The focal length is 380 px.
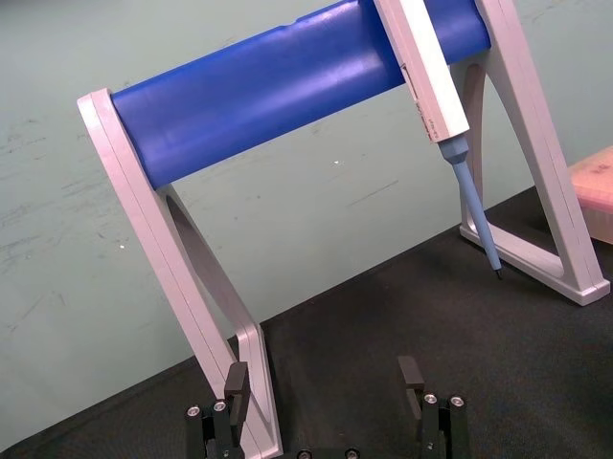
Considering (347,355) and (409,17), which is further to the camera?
(347,355)

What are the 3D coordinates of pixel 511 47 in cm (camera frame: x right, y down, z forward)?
(13.9, -12.6, 25.9)

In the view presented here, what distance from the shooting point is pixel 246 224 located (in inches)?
26.23

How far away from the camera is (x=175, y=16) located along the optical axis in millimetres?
567

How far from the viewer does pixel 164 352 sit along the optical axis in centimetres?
69.3

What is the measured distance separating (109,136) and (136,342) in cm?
54.2

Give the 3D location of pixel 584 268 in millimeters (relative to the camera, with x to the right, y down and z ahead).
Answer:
(196, 28, 268)

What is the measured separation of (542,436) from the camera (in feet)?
0.68

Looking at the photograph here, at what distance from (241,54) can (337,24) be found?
7.1 centimetres

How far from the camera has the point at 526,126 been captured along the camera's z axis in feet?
0.87

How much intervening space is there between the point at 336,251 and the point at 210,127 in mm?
479

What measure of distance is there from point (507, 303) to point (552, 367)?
72mm

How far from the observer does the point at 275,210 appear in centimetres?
67.0

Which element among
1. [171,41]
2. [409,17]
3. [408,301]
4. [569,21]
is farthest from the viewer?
[569,21]

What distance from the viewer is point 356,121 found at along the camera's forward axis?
659mm

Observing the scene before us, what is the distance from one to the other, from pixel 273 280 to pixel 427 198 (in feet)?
1.07

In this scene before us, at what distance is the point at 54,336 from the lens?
66.5cm

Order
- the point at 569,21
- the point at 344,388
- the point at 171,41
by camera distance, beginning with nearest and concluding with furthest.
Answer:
the point at 344,388, the point at 171,41, the point at 569,21

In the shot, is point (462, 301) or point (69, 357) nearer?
point (462, 301)

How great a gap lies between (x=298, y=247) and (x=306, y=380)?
0.39 meters

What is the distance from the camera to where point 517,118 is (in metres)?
0.27

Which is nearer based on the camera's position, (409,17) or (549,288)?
(409,17)

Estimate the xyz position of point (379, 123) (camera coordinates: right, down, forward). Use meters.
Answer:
(0.122, -0.186, 0.665)
